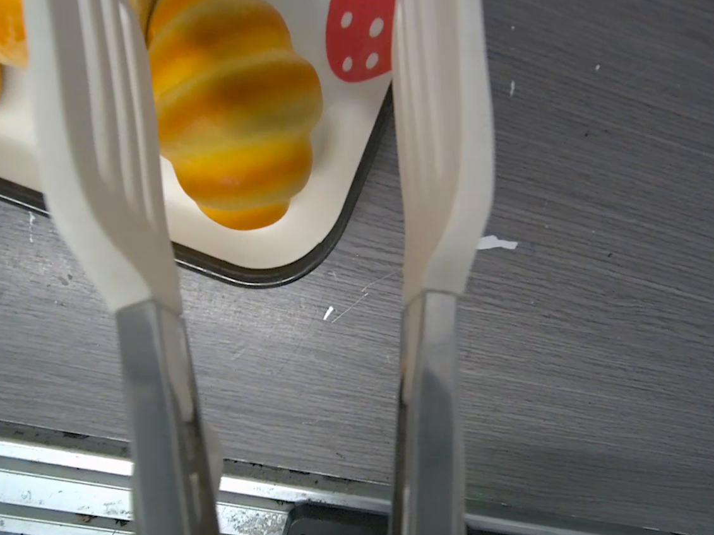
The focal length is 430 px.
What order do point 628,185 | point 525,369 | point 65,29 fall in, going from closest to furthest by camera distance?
1. point 65,29
2. point 628,185
3. point 525,369

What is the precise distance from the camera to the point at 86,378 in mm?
212

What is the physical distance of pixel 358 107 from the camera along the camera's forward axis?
0.196 m

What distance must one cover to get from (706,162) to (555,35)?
0.109 meters

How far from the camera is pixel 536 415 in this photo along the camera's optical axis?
274 mm

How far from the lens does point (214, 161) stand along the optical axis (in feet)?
0.505

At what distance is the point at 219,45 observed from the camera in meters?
0.144

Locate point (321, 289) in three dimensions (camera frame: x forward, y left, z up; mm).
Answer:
(224, 21, -11)

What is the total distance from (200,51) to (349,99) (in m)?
0.072

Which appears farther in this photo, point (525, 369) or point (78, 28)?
point (525, 369)

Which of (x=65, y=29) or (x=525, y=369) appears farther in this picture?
(x=525, y=369)

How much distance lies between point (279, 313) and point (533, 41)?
174 mm

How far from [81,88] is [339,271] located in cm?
16.5

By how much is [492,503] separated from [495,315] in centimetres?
12.6

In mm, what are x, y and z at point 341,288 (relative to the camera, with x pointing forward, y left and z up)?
(226, 10, -11)

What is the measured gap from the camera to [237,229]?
0.188m

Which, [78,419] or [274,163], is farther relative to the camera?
[78,419]

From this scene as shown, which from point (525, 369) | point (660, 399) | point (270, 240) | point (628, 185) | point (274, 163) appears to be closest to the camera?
point (274, 163)

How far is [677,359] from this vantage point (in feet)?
0.925

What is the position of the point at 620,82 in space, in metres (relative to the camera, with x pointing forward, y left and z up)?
(0.225, -0.127, 0.085)

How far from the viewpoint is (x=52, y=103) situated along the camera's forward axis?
6.0 centimetres

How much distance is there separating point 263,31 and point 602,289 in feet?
0.726

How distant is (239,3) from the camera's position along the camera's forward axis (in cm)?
14.9
